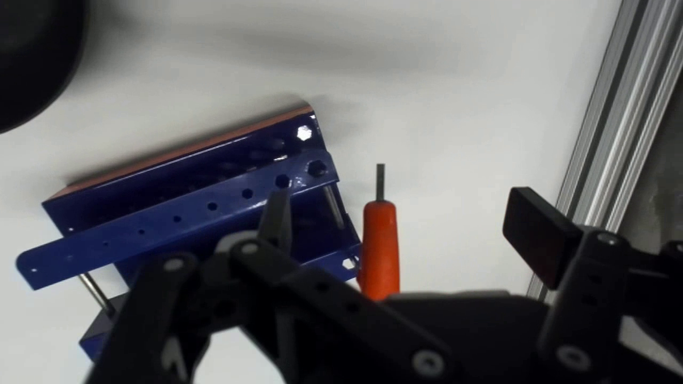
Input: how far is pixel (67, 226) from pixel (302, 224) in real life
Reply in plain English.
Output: They're about 16.6cm apart.
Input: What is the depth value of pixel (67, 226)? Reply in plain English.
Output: Pixel (67, 226) sits about 27.5cm away.
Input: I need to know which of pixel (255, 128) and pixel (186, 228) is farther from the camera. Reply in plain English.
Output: My answer is pixel (255, 128).
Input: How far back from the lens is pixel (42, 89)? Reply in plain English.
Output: Depth: 26.4cm.
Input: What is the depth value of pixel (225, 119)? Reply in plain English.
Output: Roughly 31.6cm.
